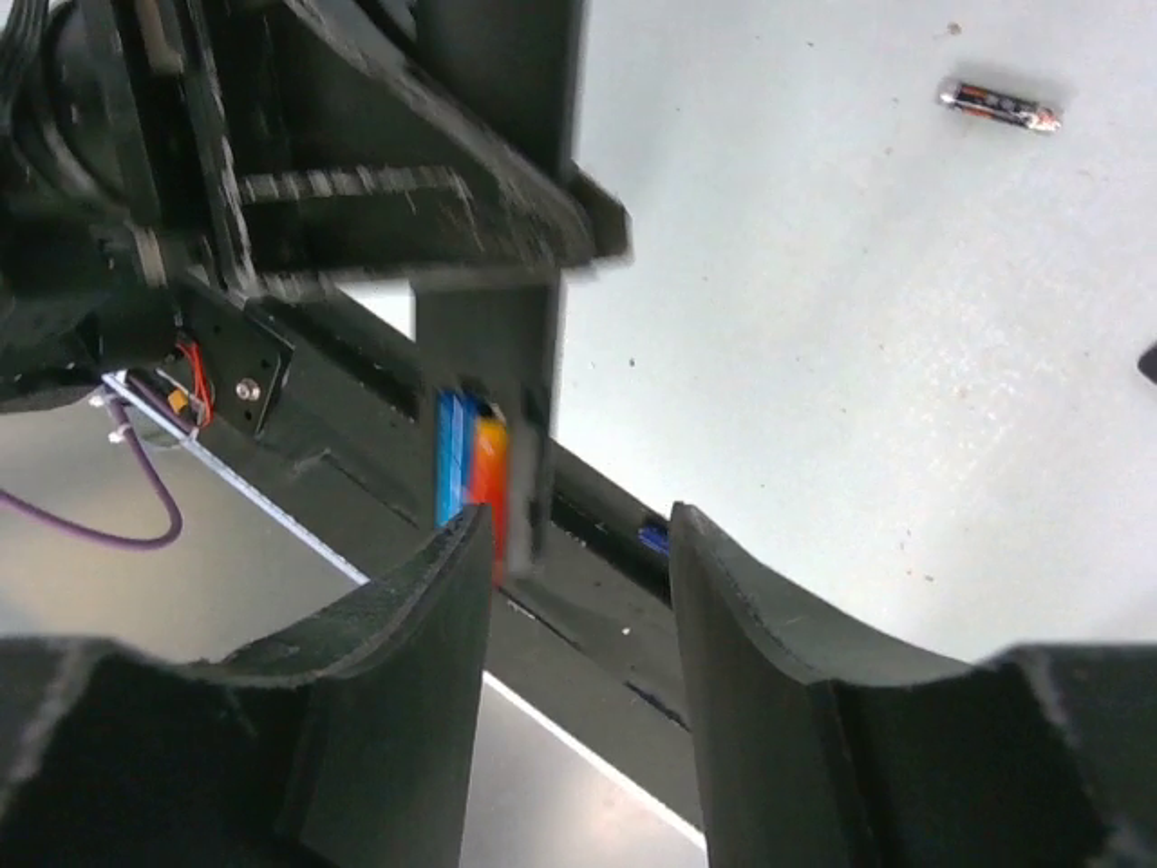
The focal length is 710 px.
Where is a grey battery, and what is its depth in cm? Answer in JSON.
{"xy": [966, 98], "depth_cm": 26.7}
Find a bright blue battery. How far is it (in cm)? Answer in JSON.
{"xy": [456, 407], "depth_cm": 18.1}
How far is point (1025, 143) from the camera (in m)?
0.271
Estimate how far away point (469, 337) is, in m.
0.174
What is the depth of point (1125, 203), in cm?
26.6
